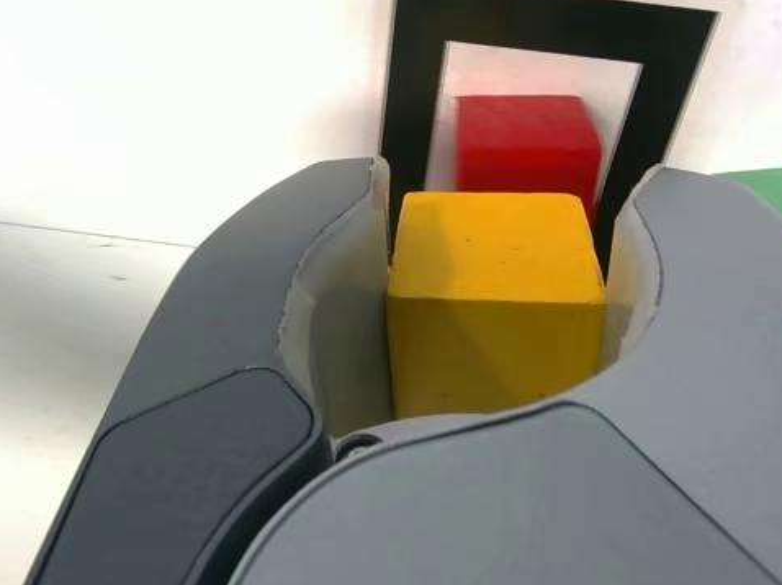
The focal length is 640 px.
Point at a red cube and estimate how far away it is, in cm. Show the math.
Position in the image: (521, 144)
Opposite edges: (458, 156), (600, 159)
Size in pixels = √((600 − 458)² + (159 − 156)²) = 142 px
Physical size ≈ 3.9 cm
Distance from the camera = focal length × physical size ÷ size in pixels = 640 × 3.9 ÷ 142 = 17.6 cm
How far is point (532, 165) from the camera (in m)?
0.179
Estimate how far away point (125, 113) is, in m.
0.222
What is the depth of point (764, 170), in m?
0.215
